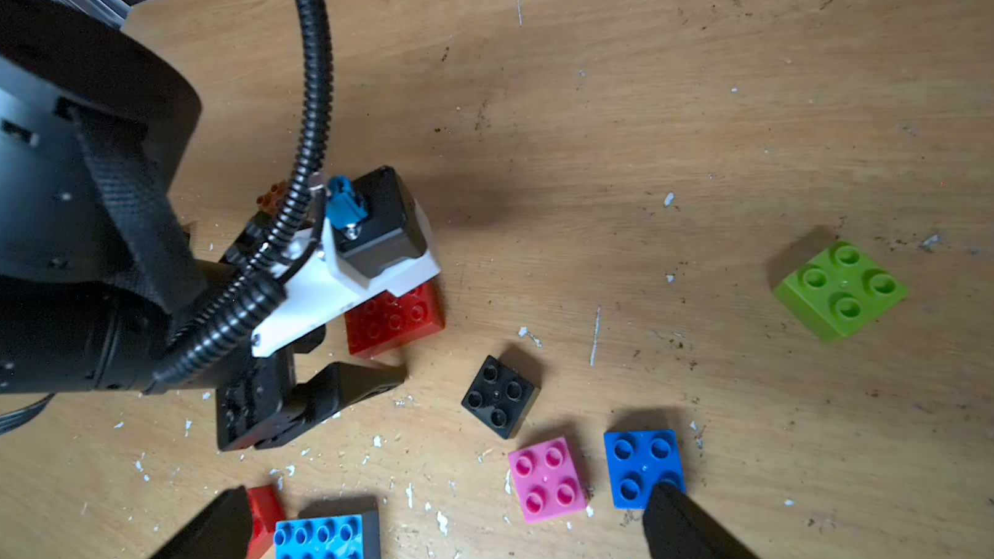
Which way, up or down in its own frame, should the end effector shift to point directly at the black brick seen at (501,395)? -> Move the gripper down.
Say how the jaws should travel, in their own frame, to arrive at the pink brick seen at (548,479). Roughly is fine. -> It's 5 centimeters to the right, 9 centimeters down and 8 centimeters forward.
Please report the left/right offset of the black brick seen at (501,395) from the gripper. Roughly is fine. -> 3 centimeters to the right, more or less.
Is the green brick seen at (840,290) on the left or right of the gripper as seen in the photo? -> Right, I think.
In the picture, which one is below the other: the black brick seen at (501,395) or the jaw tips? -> The jaw tips appear below the black brick seen at (501,395) in the picture.
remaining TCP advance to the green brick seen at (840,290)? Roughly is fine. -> I'd say 10 centimeters.
